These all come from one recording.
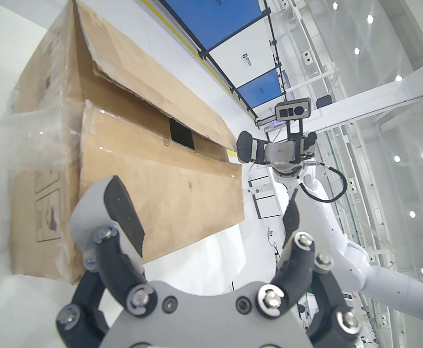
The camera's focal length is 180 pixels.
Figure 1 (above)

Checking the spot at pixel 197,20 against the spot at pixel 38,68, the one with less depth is the spot at pixel 38,68.
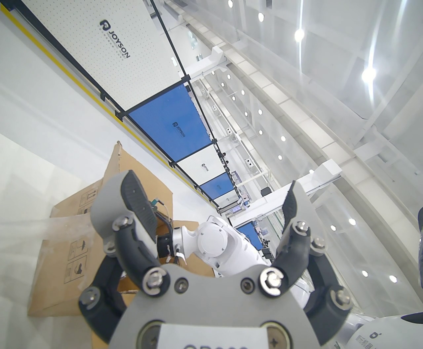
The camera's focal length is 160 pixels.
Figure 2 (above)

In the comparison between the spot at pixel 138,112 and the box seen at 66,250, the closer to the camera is the box seen at 66,250.
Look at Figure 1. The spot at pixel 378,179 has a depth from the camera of 5.32 m.
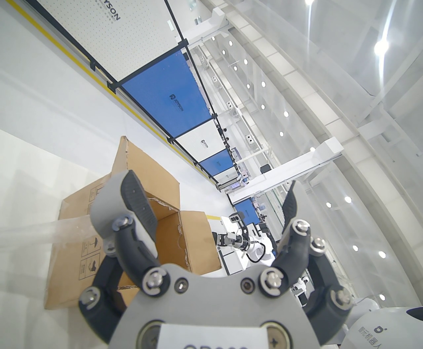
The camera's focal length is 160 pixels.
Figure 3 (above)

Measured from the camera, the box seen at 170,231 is 0.58 m away.
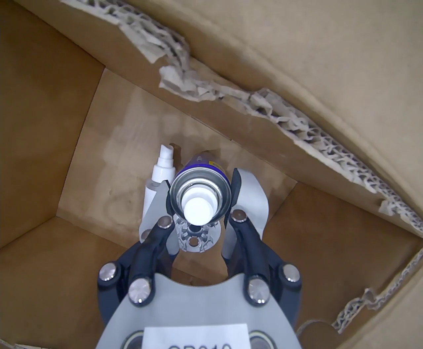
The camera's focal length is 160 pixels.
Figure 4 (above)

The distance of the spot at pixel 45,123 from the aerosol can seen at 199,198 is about 0.17 m.
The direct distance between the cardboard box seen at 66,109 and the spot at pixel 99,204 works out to 0.13 m.
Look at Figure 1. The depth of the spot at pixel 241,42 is 2.74 m.
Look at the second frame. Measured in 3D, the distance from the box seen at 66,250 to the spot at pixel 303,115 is 7.16 m.
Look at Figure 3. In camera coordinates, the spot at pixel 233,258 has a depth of 3.15 m.
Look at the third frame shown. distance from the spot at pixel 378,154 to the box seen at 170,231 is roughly 6.73 m
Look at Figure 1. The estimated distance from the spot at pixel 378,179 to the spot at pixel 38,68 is 7.43 m.
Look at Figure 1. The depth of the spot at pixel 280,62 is 3.39 m.
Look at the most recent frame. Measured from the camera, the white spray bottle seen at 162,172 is 0.19 m away.
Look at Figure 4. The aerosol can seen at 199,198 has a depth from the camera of 0.09 m.
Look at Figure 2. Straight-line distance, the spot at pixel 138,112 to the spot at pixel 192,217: 2.07 m.
